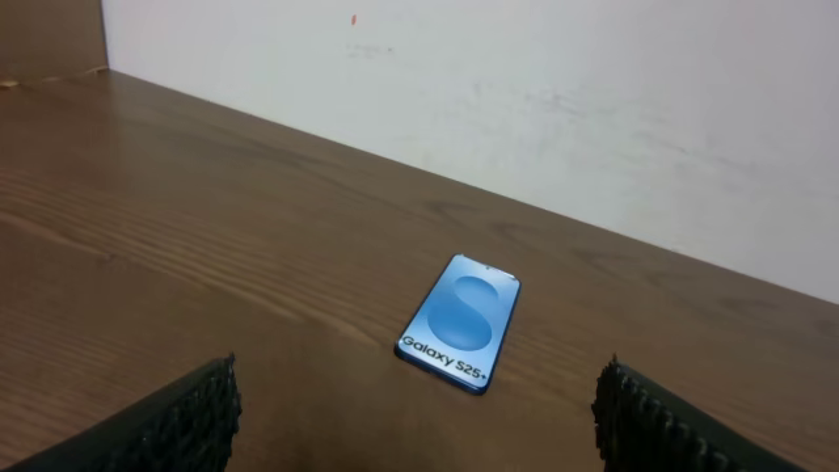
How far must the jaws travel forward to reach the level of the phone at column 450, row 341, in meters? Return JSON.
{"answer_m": 0.194}

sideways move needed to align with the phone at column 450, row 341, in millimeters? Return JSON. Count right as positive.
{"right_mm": 22}

